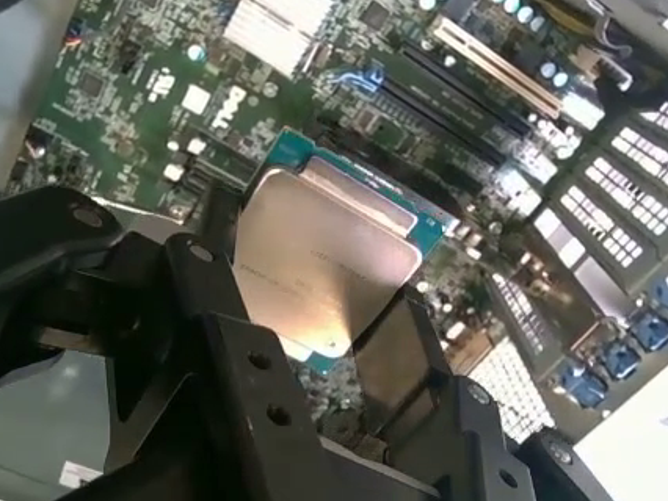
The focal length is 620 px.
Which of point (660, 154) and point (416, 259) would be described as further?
point (660, 154)

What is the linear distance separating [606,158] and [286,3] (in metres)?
0.197

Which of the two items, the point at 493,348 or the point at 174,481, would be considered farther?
the point at 493,348

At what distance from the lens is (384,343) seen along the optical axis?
147mm

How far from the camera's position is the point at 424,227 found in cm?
14.2

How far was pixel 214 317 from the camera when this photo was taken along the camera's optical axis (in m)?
0.090

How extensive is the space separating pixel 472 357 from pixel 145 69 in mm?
267

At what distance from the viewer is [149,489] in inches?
2.66

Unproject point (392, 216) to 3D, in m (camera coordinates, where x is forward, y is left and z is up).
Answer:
(0.141, -0.013, 0.007)

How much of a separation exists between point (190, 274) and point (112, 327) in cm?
1.7

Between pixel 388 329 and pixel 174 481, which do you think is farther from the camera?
pixel 388 329

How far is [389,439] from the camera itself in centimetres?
12.5

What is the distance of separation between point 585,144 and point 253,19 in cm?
20.5

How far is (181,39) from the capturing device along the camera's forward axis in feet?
1.091

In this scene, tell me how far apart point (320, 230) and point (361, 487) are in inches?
2.66

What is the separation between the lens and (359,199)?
13.9cm

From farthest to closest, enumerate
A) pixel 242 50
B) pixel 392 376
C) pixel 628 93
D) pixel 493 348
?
pixel 493 348 > pixel 242 50 > pixel 628 93 > pixel 392 376

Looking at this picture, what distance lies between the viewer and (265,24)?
32.6 cm

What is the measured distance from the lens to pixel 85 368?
0.400 m

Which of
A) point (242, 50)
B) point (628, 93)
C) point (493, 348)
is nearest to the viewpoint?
point (628, 93)

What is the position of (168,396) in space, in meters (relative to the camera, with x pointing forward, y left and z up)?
(0.090, 0.025, -0.022)

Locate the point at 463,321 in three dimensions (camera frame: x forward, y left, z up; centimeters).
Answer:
(42.1, -8.6, -4.8)
